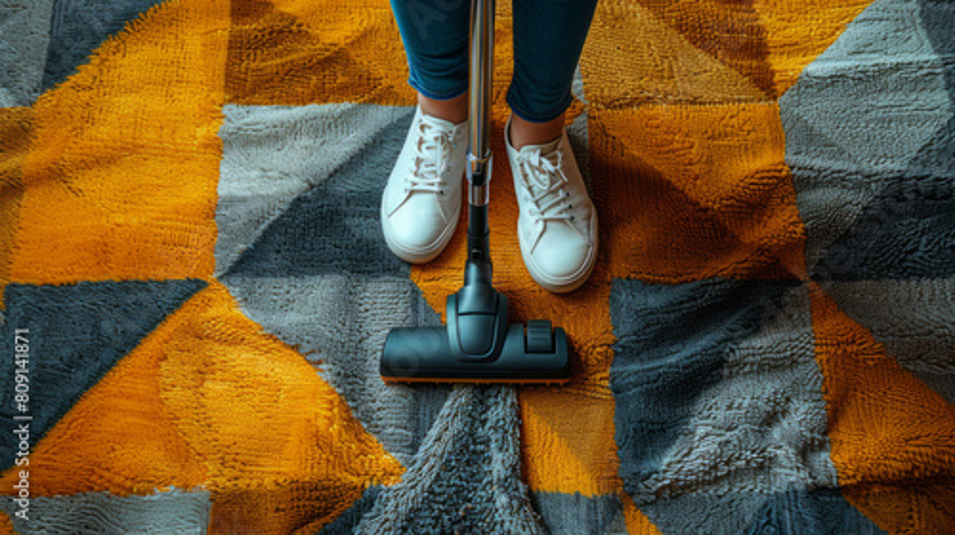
| depth reading for the vacuum cleaner nozzle at (476,342) | 1.14 metres |
| the white sneaker at (552,214) camera distance | 1.26 metres |
| the vacuum cleaner nozzle at (476,342) ↔ the white sneaker at (552,214) distance | 0.24 metres |
| measured depth of the surface at (268,188) | 1.34 metres |
| depth at the surface at (606,151) | 1.37 metres |
